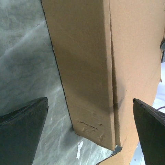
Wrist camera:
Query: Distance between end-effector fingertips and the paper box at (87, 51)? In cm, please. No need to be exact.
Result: approx. 5 cm
